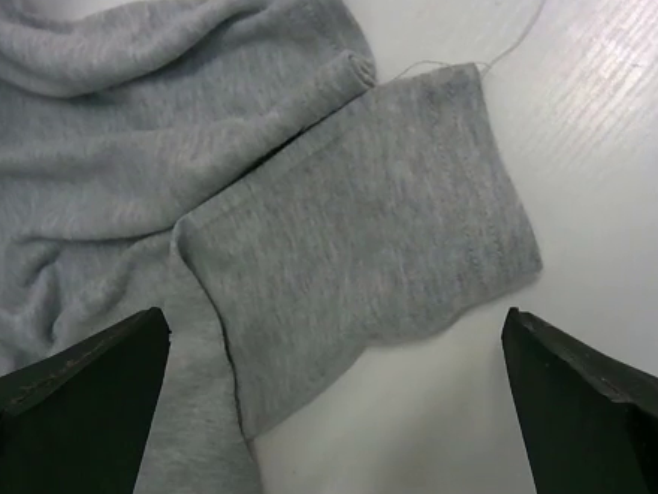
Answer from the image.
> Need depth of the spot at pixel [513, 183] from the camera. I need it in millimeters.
169 mm.
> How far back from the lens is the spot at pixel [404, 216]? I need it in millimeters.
170 mm.
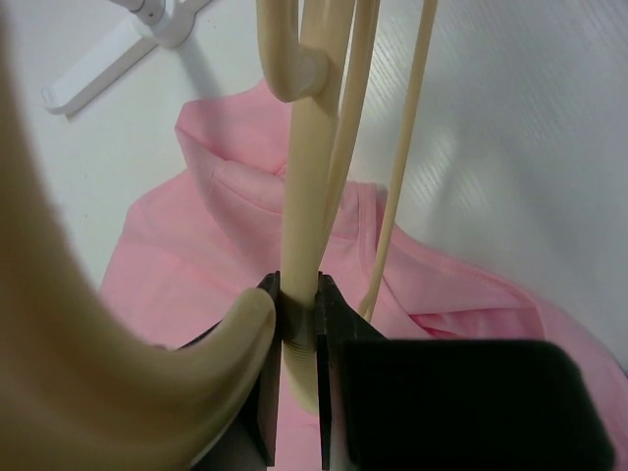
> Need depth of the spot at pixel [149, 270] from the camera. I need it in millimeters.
419 mm.
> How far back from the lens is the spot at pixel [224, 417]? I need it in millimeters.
56 mm.
